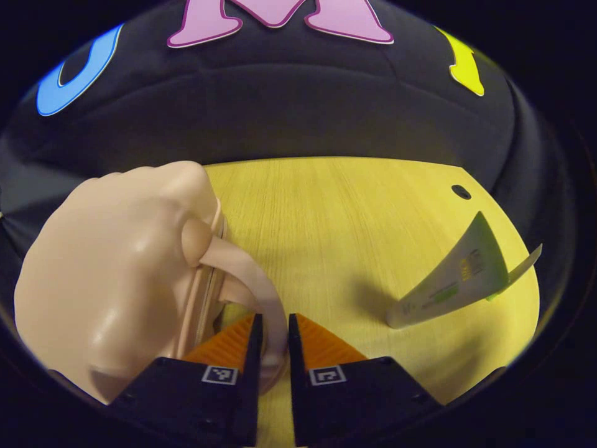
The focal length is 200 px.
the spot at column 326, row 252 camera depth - 26.8 centimetres
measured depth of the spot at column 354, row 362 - 6.7 centimetres
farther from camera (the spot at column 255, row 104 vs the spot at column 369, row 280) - the spot at column 255, row 104
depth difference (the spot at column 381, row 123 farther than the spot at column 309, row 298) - 10.9 centimetres
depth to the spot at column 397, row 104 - 28.7 centimetres
